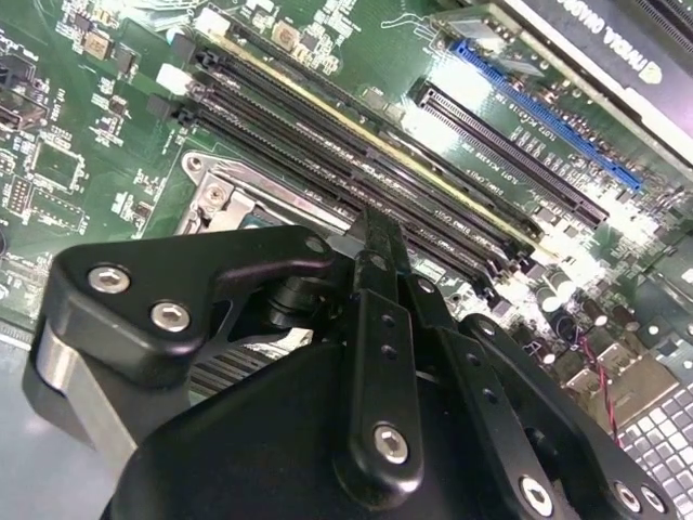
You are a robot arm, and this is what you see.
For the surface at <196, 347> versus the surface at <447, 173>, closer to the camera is the surface at <196, 347>.
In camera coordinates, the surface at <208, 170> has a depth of 0.166 metres.
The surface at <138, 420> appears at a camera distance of 0.063 metres.
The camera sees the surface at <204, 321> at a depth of 0.074 metres.
